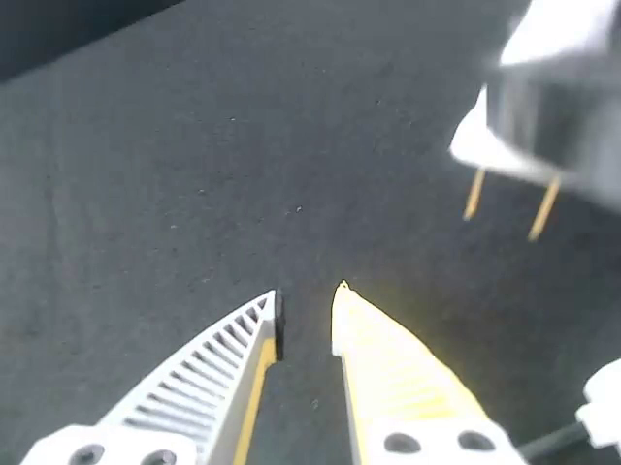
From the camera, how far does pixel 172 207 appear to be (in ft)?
0.849

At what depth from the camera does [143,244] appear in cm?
24.8

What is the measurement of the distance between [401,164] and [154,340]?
156mm

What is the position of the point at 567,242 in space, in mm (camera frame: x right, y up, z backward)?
(118, -7, -197)

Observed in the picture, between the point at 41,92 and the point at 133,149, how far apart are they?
0.130 meters

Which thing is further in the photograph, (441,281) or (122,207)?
(122,207)

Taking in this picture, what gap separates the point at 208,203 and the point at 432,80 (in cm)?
15.4

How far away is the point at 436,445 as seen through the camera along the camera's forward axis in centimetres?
7.2

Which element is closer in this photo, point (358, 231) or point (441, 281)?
point (441, 281)

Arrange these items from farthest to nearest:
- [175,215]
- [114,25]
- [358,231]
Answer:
[114,25] > [175,215] > [358,231]

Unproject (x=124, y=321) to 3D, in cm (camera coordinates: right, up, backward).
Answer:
(-8.8, -4.7, -22.3)

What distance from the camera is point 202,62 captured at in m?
0.333

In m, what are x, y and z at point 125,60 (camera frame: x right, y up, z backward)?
(-0.140, 0.135, -0.357)

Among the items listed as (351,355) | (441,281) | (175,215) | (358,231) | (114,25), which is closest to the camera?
(351,355)

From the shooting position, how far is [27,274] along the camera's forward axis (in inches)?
10.00

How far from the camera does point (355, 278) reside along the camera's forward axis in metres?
0.209

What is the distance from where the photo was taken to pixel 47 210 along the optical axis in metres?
0.280

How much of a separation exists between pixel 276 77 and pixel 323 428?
22.6cm

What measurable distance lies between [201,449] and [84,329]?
6.92 inches

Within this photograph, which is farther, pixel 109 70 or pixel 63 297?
pixel 109 70

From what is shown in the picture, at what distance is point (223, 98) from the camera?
304 millimetres

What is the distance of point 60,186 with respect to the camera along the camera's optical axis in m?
0.290

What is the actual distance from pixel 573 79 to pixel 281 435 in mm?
161
